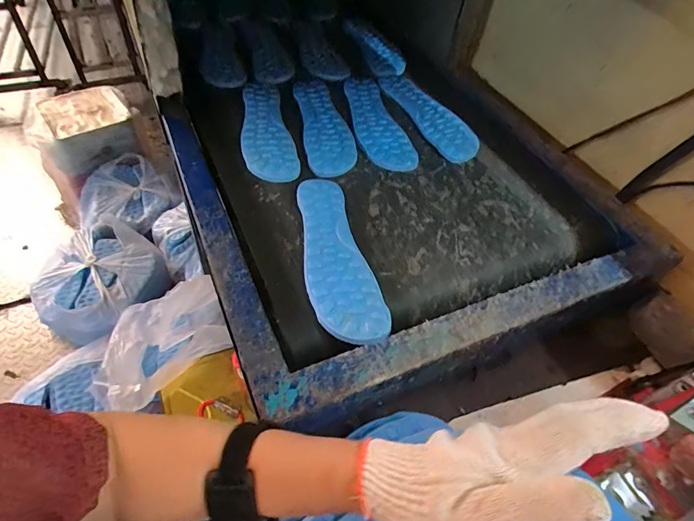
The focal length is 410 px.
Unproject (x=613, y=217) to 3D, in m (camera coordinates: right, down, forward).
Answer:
(0.386, -0.063, 0.637)

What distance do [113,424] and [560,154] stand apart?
746 mm

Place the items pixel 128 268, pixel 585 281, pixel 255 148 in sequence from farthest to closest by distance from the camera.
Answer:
pixel 128 268, pixel 255 148, pixel 585 281

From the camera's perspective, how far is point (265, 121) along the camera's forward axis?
0.680 metres

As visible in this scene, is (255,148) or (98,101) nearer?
(255,148)

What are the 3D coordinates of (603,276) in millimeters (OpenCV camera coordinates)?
(324, 20, 553)

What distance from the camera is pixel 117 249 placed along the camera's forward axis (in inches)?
41.75

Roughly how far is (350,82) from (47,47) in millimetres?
2130

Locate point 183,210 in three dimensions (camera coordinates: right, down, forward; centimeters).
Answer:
(-48.5, -14.8, 117.4)

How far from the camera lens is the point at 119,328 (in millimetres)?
843

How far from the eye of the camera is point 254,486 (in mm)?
271

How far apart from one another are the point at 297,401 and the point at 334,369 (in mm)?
51

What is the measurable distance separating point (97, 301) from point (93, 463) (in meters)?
0.835

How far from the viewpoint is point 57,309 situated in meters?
0.924

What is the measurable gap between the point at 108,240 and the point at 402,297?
0.915 metres

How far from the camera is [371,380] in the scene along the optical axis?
16.82 inches

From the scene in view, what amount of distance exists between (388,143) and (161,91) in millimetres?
372

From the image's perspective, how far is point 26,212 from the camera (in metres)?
1.354

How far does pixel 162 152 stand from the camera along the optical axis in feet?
5.643

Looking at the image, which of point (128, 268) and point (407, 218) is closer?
point (407, 218)

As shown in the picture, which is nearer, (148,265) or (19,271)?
(148,265)

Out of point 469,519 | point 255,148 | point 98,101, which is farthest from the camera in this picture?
point 98,101

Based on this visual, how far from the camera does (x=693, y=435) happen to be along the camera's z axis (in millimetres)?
305
